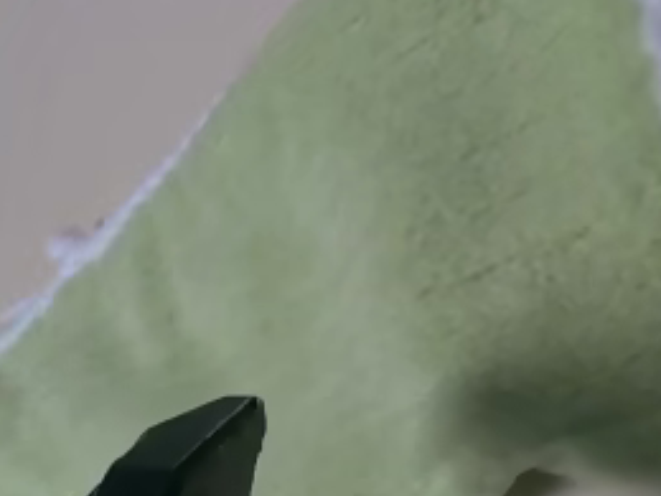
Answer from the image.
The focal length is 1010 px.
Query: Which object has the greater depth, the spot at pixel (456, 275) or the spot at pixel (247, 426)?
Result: The farther one is the spot at pixel (456, 275).
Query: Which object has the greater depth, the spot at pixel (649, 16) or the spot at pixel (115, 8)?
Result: The farther one is the spot at pixel (115, 8).
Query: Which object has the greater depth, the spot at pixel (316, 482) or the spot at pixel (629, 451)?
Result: The farther one is the spot at pixel (316, 482).
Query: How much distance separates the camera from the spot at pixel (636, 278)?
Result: It's about 14.5 cm away.
